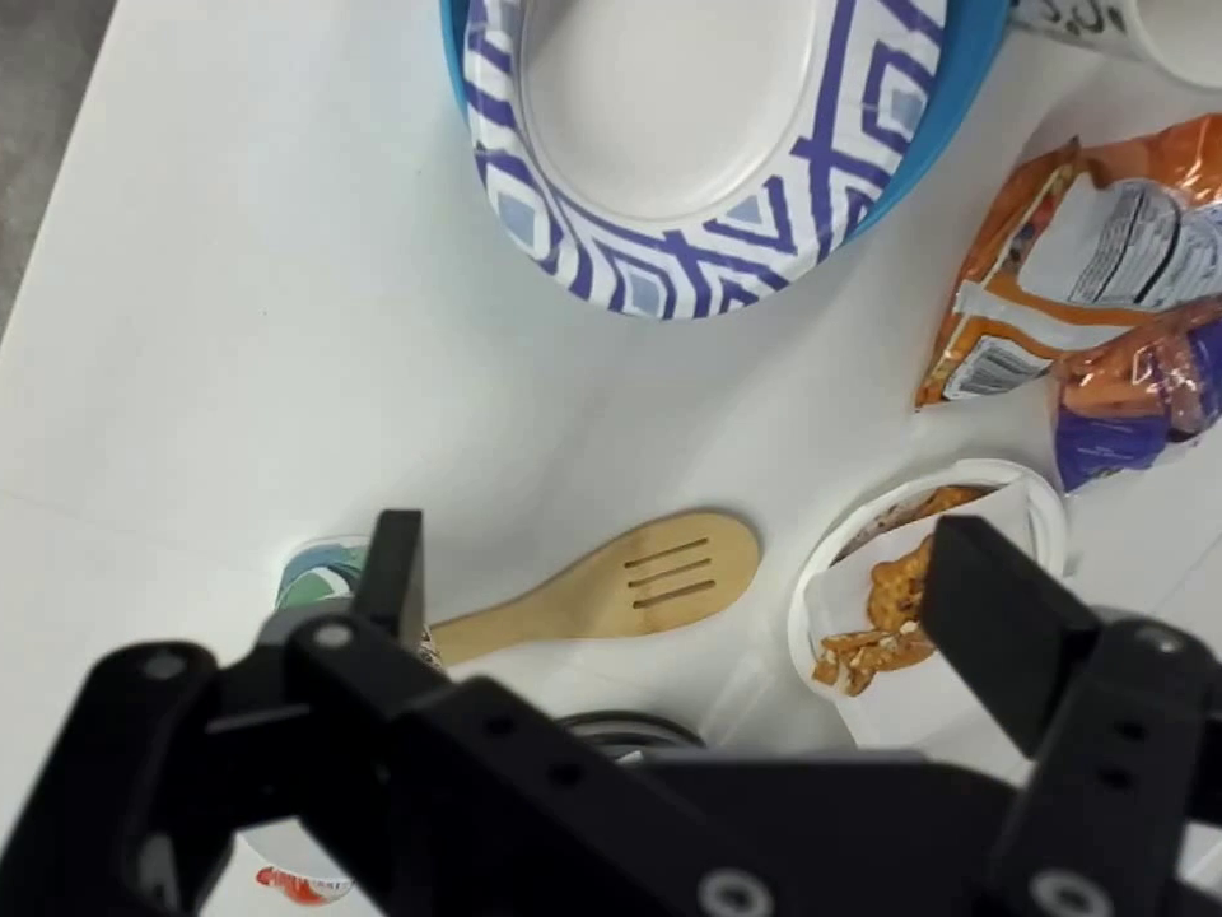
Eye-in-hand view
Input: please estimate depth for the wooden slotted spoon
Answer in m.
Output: 0.438
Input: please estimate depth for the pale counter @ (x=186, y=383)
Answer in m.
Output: 0.352
